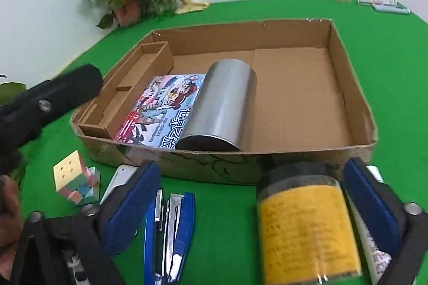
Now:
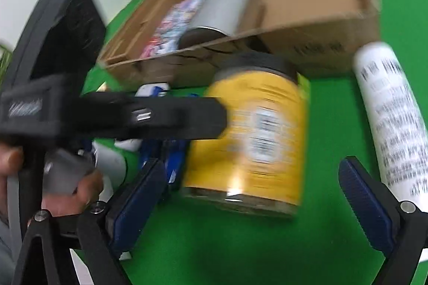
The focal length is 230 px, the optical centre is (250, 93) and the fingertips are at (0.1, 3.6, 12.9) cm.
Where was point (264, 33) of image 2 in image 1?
[276, 153]
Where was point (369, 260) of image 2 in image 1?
out of view
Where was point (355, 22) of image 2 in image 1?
[356, 150]
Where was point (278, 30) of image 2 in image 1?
[289, 152]
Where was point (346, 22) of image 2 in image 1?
[349, 150]
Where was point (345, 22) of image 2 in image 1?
[349, 150]
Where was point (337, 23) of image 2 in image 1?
[341, 151]
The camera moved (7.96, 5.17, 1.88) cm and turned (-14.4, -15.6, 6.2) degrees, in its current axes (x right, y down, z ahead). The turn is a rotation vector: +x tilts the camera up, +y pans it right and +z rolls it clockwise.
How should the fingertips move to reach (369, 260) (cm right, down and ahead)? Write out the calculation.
Same point in image 1: out of view, so can't triangulate
Estimated depth ~ 11.0 cm
Right of the camera ~ 8.2 cm
Down from the camera ~ 11.4 cm
Offset = (right, down, depth) - fingertips = (8.2, 11.4, 11.0) - (0.1, 3.6, 12.9) = (8.1, 7.8, -1.9) cm
Between the fingers? no
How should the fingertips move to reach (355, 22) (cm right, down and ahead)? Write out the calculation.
Same point in image 1: (356, 150)
Lens distortion: large, but it mostly cancels out here
Corrected for the turn = (356, 150) rotated by (14.4, 15.6, -6.2) degrees = (445, 79)
Parallax in x = 445 - 355 = 90 px
Pixels from centre = 445 - 250 = 195 px
Depth = (focal length * move right - pixels from centre * move ahead) / parallax = (230 * 7.96 - 195 * 1.88) / 90 = (1830.8 - 366.6) / 90 = 1464.2 / 90 = 16.3 cm
Right of the camera ~ 8.5 cm
Down from the camera ~ -5.7 cm
Offset = (right, down, depth) - fingertips = (8.5, -5.7, 16.3) - (0.1, 3.6, 12.9) = (8.4, -9.3, 3.4) cm
Between the fingers? no
